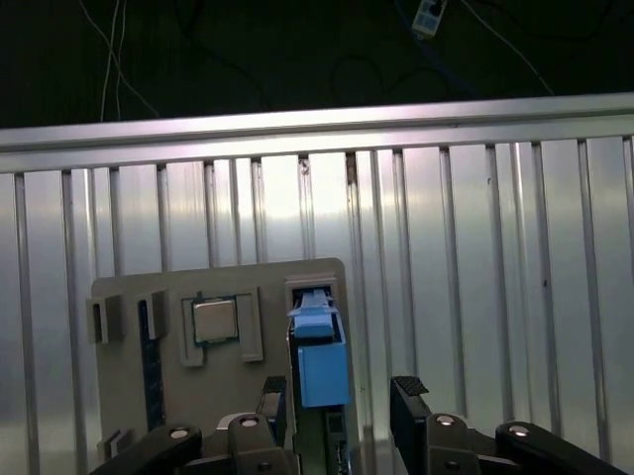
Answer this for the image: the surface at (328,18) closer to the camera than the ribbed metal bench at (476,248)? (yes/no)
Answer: no
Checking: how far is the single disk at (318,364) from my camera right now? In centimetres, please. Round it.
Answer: The single disk at (318,364) sits about 17 cm away.
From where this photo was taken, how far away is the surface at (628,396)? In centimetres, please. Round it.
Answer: Depth: 33 cm.
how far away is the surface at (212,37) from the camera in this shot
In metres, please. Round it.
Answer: I'd estimate 1.17 m.
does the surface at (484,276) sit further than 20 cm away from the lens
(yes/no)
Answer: yes
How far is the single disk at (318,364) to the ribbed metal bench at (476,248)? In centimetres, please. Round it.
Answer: The distance is about 22 cm.
